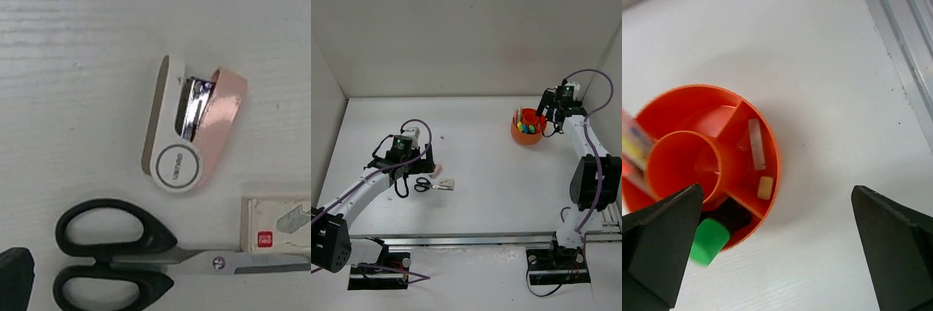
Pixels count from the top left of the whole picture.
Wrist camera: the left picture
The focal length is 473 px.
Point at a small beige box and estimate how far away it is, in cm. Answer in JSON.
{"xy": [291, 226], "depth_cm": 25.0}
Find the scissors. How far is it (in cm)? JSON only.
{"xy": [212, 262], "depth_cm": 25.6}
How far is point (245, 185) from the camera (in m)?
0.257
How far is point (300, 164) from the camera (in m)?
0.263
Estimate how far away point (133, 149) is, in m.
0.241
